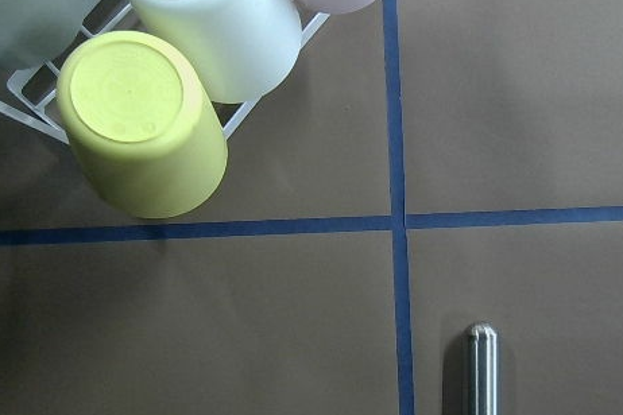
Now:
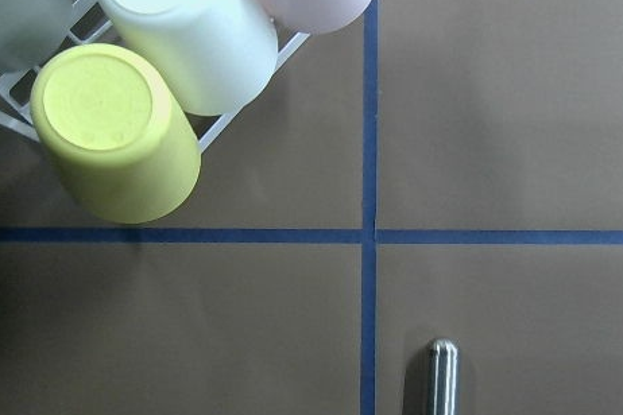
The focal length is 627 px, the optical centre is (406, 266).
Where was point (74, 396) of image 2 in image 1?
[106, 400]
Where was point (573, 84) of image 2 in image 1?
[601, 55]
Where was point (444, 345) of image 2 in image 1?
[483, 330]
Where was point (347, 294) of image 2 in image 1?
[379, 282]
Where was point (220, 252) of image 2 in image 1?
[247, 245]
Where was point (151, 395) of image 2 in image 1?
[185, 395]
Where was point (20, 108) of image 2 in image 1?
[34, 106]
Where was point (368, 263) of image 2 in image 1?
[400, 249]
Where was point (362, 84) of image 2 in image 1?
[383, 65]
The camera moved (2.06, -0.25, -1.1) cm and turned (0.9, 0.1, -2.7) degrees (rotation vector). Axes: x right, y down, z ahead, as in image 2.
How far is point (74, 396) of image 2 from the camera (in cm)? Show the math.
Match in image 1: (106, 400)
Lens distortion: small
Without the rotation = (106, 400) rotated by (-0.9, -0.1, 2.7) degrees = (97, 396)
Shift in x = 97 - 74 = 23 px
Pixels from centre = 97 - 406 = -309 px
Depth = (focal length * move right - pixels from centre * move ahead) / shift = (627 * 2.06 - (-309) * (-1.1)) / 23 = (1291.62 - 339.9) / 23 = 951.72 / 23 = 41.4 cm
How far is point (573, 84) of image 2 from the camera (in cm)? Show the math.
Match in image 1: (601, 55)
Lens distortion: small
Without the rotation = (601, 55) rotated by (-0.9, -0.1, 2.7) degrees = (608, 75)
Shift in x = 608 - 573 = 35 px
Pixels from centre = 608 - 406 = 202 px
Depth = (focal length * move right - pixels from centre * move ahead) / shift = (627 * 2.06 - 202 * (-1.1)) / 35 = (1291.62 - (-222.2)) / 35 = 1513.82 / 35 = 43.3 cm
